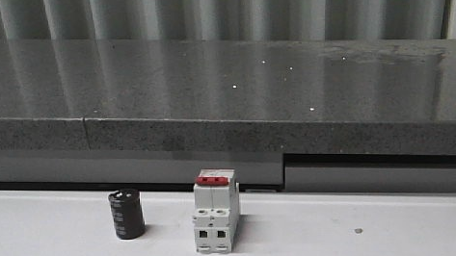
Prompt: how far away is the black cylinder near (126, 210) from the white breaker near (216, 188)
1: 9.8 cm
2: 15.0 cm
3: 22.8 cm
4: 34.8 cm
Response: 1

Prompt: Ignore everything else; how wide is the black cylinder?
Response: 2.7 cm

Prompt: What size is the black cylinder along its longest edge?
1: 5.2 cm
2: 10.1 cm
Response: 1

